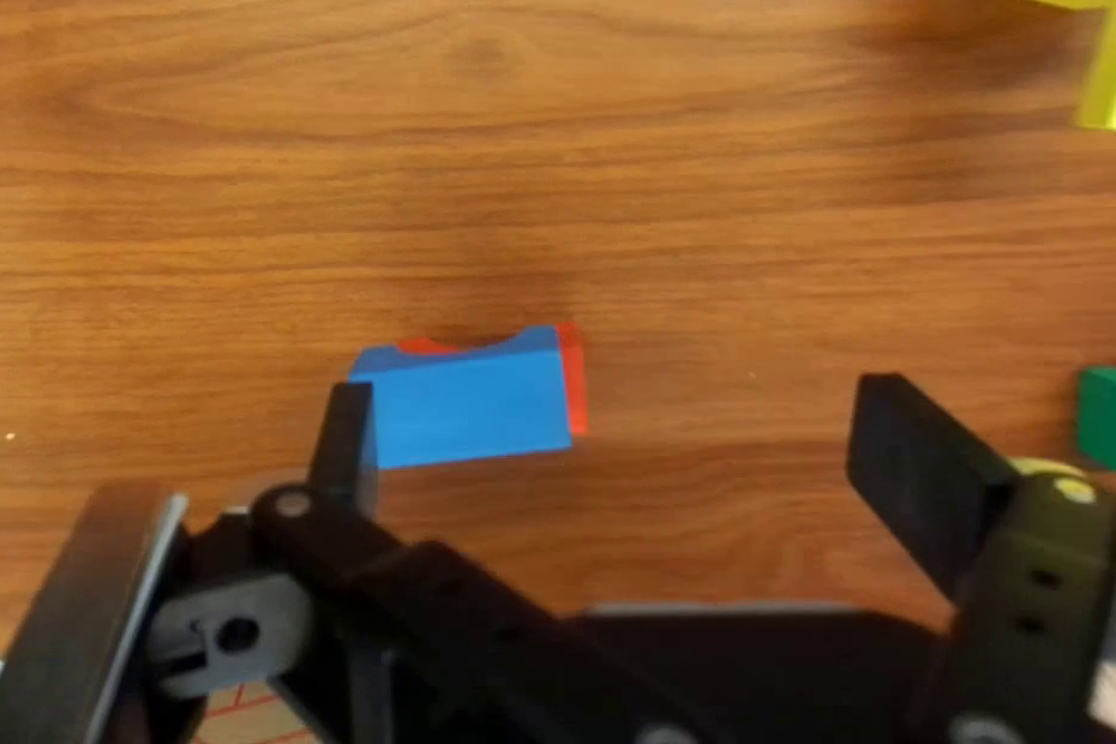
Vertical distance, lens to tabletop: 295 mm
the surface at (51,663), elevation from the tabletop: 227 mm
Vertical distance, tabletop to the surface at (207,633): 208 mm
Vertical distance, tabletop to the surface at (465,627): 222 mm
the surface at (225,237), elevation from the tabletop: 0 mm
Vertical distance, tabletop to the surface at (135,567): 212 mm
